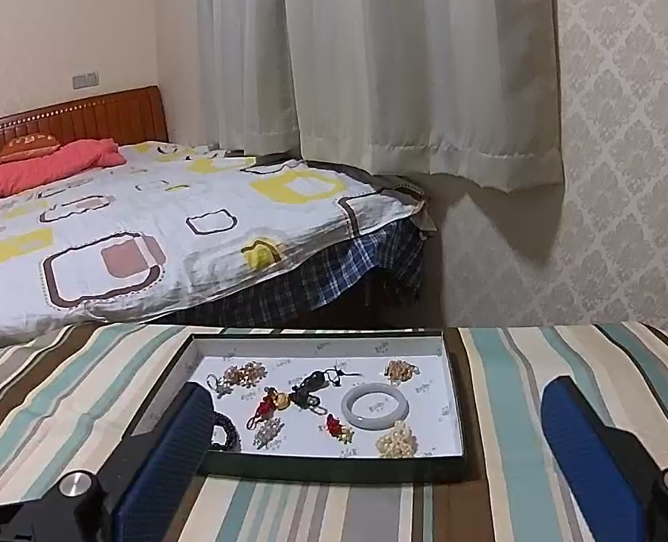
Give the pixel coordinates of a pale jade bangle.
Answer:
(375, 404)

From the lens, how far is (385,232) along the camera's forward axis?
42.18 inches

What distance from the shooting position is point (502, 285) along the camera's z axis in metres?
1.05

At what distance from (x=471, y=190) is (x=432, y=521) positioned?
84.8cm

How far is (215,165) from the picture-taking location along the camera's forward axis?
5.330 ft

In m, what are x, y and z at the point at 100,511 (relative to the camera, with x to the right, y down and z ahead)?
(-0.044, 0.044, 0.069)

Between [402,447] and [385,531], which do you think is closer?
[385,531]

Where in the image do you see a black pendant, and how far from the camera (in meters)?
[310, 389], 0.512 meters

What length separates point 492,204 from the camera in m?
1.00

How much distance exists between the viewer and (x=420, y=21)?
937 millimetres

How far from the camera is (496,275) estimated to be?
105.9 centimetres

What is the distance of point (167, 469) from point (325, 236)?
944 millimetres

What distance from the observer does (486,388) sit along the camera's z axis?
48.3 cm

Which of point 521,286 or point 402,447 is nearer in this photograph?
point 402,447

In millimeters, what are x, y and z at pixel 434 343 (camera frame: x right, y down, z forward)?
(120, 88, 544)

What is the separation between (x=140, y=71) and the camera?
253.6cm

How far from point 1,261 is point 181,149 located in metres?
1.52

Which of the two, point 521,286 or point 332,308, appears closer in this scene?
point 521,286

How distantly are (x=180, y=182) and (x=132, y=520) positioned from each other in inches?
57.62
